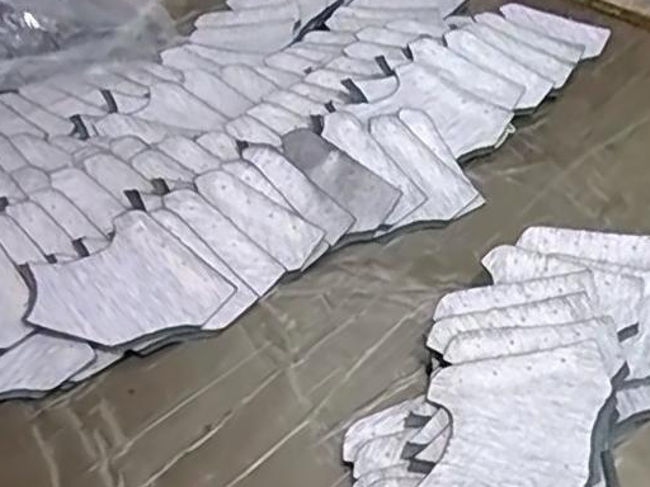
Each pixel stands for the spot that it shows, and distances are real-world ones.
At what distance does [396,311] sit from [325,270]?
0.064 meters

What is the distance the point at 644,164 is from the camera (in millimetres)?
562

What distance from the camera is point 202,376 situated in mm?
482

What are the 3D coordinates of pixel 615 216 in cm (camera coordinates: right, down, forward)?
(21.4, -2.0, 53.0)

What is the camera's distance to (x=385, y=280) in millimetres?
515

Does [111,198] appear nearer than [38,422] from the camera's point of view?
No

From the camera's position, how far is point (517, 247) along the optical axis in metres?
0.489

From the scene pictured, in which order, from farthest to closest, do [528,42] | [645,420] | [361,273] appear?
[528,42] → [361,273] → [645,420]

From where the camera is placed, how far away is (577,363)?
1.380ft

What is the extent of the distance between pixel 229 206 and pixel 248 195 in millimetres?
16

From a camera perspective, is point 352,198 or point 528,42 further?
point 528,42

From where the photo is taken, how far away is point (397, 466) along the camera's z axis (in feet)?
1.339

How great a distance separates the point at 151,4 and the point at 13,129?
0.168 m

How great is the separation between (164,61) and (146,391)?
1.149 feet

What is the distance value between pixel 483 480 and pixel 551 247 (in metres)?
0.177

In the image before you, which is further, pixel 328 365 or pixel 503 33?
pixel 503 33

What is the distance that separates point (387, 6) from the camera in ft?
2.450

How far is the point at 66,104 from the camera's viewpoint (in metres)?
0.682

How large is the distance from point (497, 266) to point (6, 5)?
0.474 meters

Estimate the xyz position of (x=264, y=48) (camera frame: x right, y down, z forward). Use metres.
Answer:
(-0.056, -0.183, 0.711)

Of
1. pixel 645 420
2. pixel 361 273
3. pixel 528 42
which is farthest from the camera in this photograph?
pixel 528 42

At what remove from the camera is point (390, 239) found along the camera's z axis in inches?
21.34

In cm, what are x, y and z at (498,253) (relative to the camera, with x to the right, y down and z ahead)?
(11.6, 0.6, 48.8)
